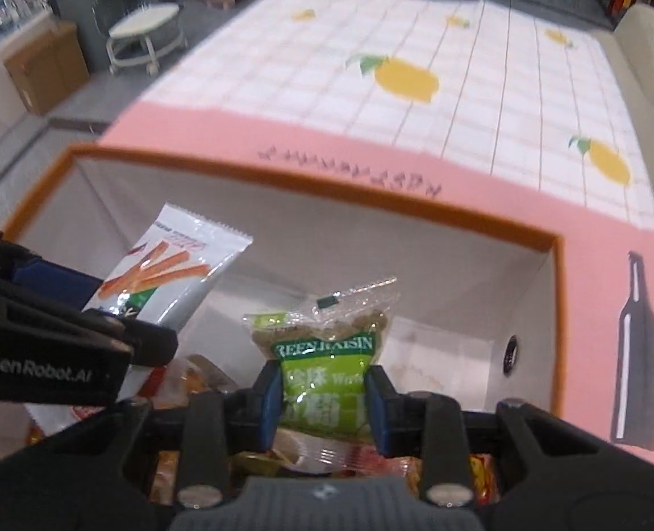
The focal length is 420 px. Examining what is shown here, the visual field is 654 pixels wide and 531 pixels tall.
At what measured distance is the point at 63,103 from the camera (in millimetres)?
1244

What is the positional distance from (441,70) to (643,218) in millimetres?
287

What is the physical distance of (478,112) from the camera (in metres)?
0.413

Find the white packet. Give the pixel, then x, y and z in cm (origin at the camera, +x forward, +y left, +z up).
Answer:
(173, 272), at (18.2, 6.8, -0.3)

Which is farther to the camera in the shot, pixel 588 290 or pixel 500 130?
pixel 500 130

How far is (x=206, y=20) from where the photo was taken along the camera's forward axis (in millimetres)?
1526

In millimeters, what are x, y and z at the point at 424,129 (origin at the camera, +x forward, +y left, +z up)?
(395, -95, 133)

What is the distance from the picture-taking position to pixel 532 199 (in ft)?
1.117

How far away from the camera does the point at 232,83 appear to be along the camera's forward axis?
459 mm

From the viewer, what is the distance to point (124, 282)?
18.4cm

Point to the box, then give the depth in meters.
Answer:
[309,181], 0.199 meters

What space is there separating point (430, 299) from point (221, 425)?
18.4 cm

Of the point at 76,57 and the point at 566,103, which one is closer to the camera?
the point at 566,103

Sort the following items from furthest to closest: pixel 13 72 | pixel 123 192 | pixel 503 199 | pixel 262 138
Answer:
pixel 13 72
pixel 262 138
pixel 503 199
pixel 123 192

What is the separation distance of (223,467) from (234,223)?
0.192 m

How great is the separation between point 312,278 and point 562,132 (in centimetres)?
33.2

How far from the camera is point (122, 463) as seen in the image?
0.199 ft

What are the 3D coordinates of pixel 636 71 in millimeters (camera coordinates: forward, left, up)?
(532, -531, 338)

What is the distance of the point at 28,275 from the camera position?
156mm

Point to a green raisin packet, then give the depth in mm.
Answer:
(327, 368), 139 mm
